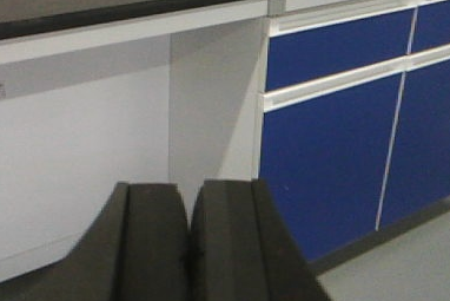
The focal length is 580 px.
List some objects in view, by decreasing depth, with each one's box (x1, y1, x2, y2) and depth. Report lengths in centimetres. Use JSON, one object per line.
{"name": "blue cabinet", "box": [259, 74, 402, 260], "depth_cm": 121.0}
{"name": "blue cabinet", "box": [265, 9, 413, 91], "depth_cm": 106.1}

